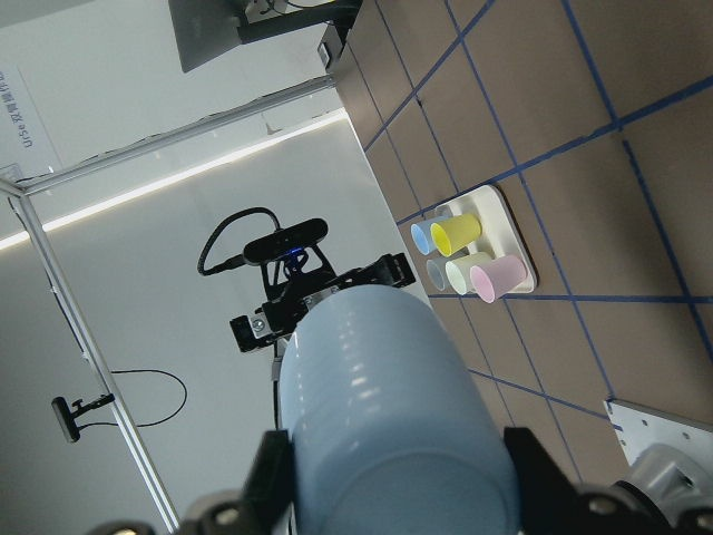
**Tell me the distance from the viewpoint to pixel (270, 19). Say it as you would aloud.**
one hundred twenty-seven centimetres

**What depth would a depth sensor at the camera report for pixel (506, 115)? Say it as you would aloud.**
eighty-four centimetres

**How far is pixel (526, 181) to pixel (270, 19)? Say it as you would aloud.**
seventy-nine centimetres

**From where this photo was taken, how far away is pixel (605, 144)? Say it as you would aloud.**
sixty-seven centimetres

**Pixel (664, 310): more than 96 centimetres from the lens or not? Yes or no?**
no

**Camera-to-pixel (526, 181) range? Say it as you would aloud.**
eighty-six centimetres

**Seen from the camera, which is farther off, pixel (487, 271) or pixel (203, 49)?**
pixel (203, 49)

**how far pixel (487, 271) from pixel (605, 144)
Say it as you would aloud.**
thirty-four centimetres

